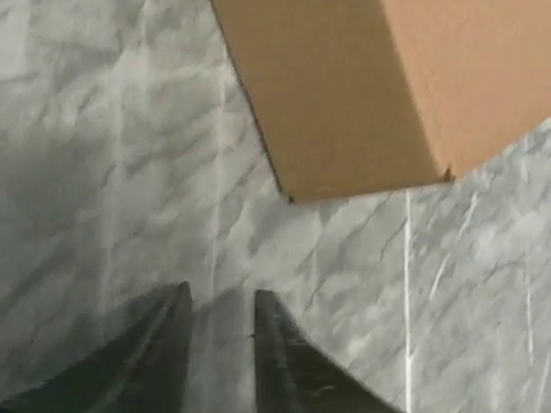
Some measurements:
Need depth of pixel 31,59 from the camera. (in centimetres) Roughly 13.3 cm.
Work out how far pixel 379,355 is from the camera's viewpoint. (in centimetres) 19.8 cm or so.
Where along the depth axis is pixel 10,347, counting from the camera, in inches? Looks like 5.0 in.
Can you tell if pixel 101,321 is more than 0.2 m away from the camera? no
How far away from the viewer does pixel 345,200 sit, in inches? Around 7.5 in.
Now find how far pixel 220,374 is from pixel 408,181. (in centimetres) It's about 6.7 cm.
